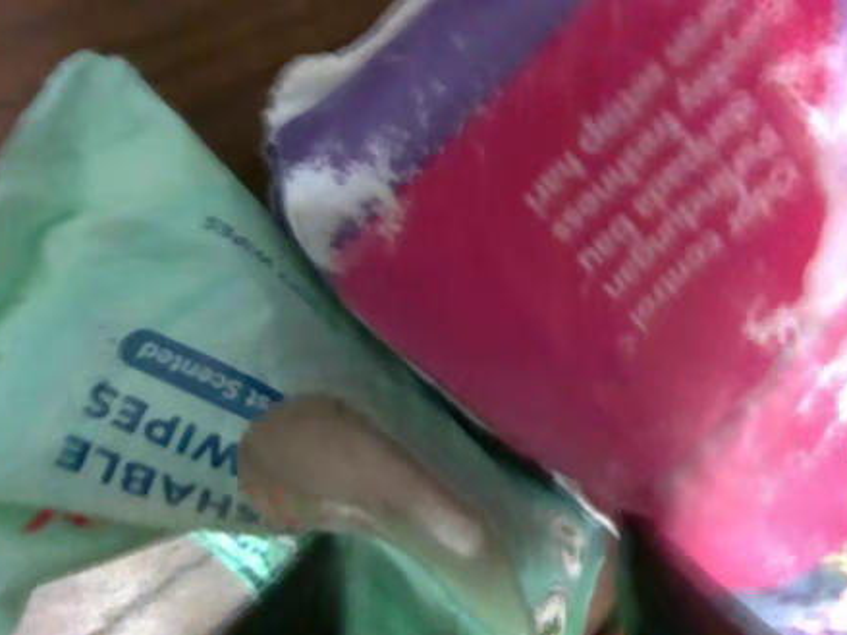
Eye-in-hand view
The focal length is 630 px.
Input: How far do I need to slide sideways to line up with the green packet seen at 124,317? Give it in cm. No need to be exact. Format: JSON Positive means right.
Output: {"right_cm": -4}
